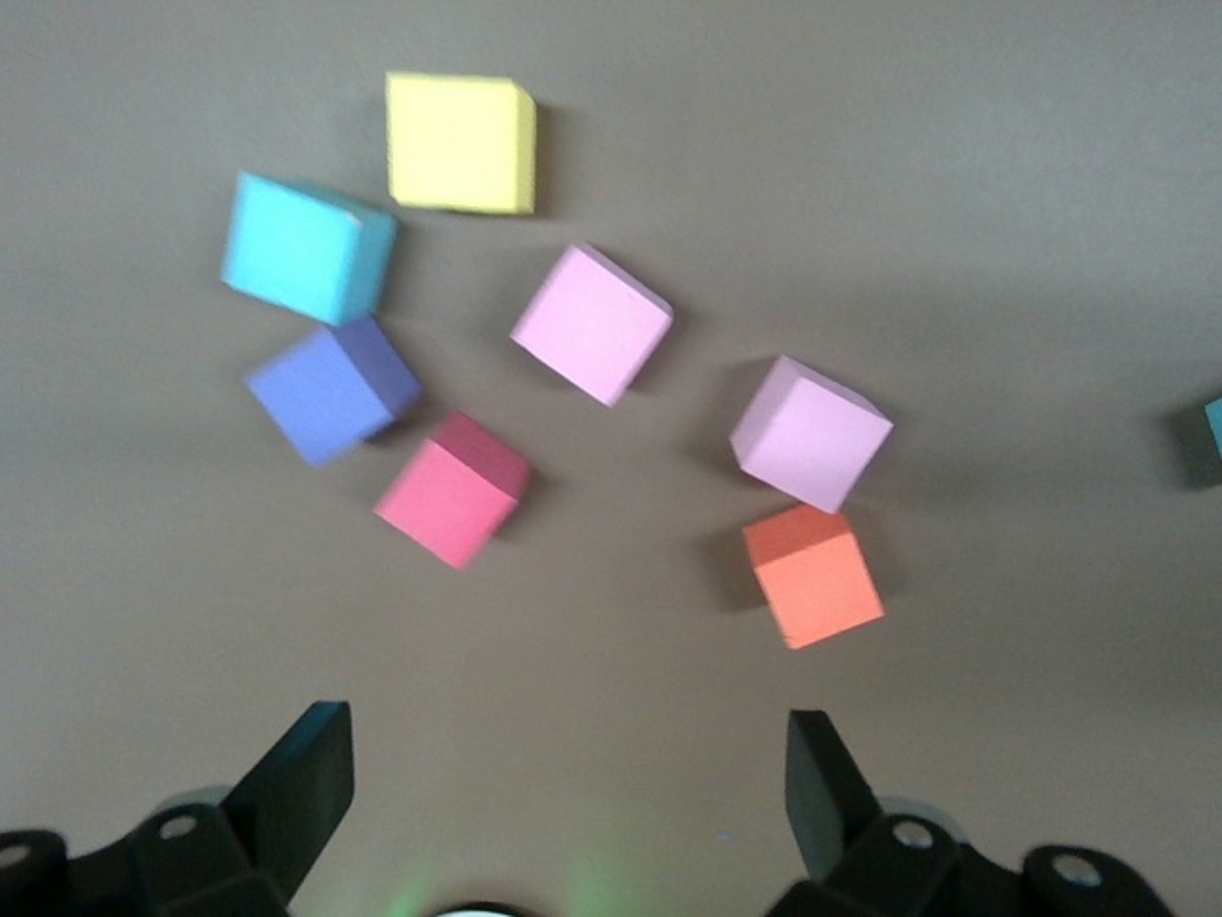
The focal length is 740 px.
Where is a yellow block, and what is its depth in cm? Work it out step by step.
Location: (461, 132)
Edges: (388, 141), (533, 145)
Size in pixels = sqrt((533 - 388)^2 + (145 - 141)^2) = 145 px
True size: about 7.4 cm
Distance = focal length * true size / size in pixels = 740 * 7.4 / 145 = 37.8 cm
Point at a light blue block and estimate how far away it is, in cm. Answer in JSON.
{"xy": [308, 249], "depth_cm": 38.8}
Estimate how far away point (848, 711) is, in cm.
53.8
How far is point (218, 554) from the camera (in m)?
0.516
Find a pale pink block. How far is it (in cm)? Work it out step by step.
Location: (808, 434)
Edges: (778, 488), (839, 384)
Size in pixels = sqrt((839 - 778)^2 + (488 - 384)^2) = 121 px
True size: about 6.6 cm
Distance = focal length * true size / size in pixels = 740 * 6.6 / 121 = 40.4 cm
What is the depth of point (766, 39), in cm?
39.9
